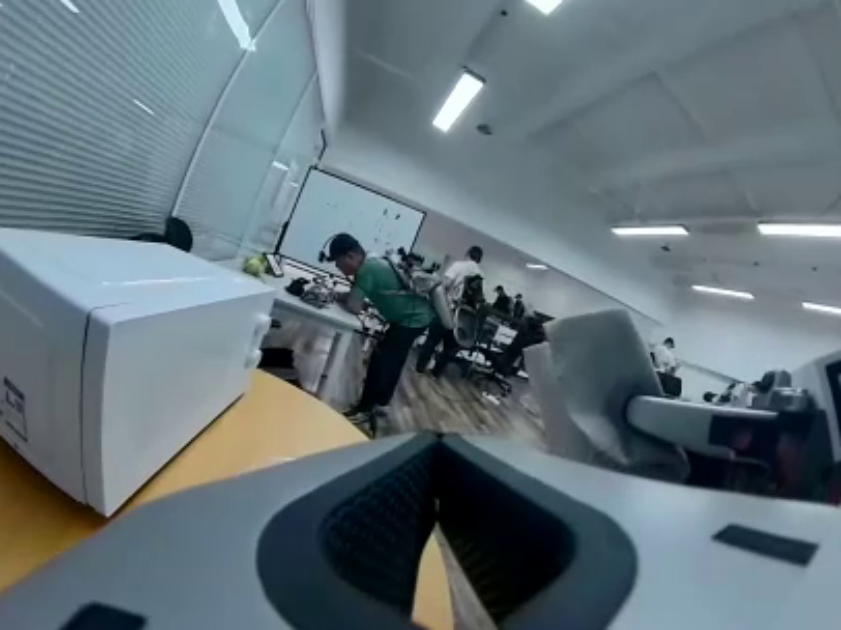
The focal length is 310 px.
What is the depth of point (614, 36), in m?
2.089
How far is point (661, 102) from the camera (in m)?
2.509
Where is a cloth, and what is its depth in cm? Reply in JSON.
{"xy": [394, 303], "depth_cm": 196.9}
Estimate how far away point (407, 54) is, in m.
3.056
